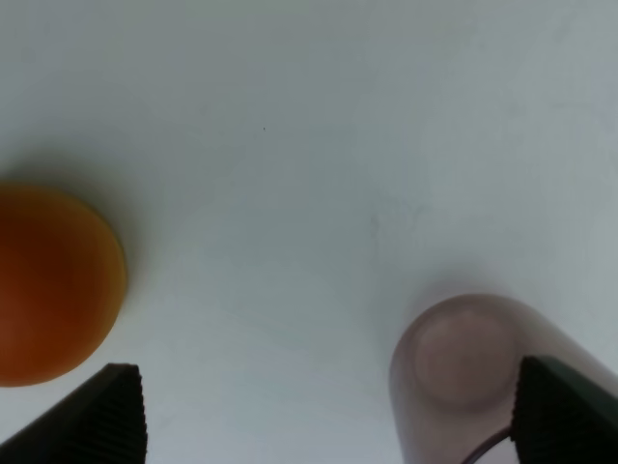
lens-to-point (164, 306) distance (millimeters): 250
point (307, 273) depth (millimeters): 242
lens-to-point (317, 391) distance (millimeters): 255
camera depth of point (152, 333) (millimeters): 253
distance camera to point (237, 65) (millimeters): 223
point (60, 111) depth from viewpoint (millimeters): 232
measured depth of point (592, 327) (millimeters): 238
